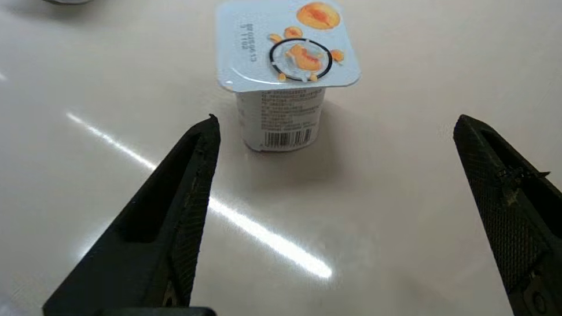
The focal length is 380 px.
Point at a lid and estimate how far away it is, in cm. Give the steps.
Position in the image: (285, 50)
Edge pixels: (217, 47), (348, 39)
Apparent size = sqrt((348 - 217)^2 + (47 - 39)^2) = 131 px
Real size: about 6.8 cm
Depth = focal length * real size / apparent size = 380 * 6.8 / 131 = 19.7 cm
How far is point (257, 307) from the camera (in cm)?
17.5
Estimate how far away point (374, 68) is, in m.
0.269
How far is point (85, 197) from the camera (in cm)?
20.5
